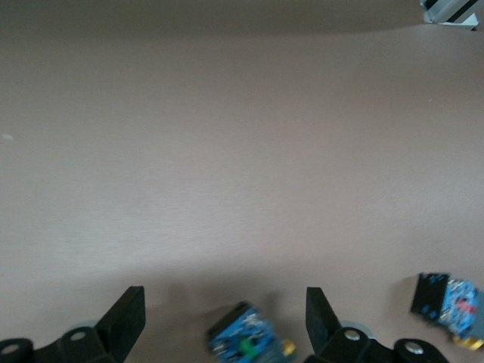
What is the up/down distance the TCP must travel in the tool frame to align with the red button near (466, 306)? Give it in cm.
down by 2.7 centimeters
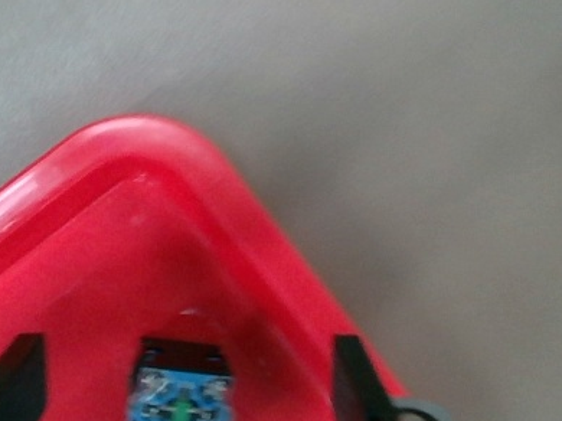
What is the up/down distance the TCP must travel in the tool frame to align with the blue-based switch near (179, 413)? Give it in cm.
down by 3.5 centimeters
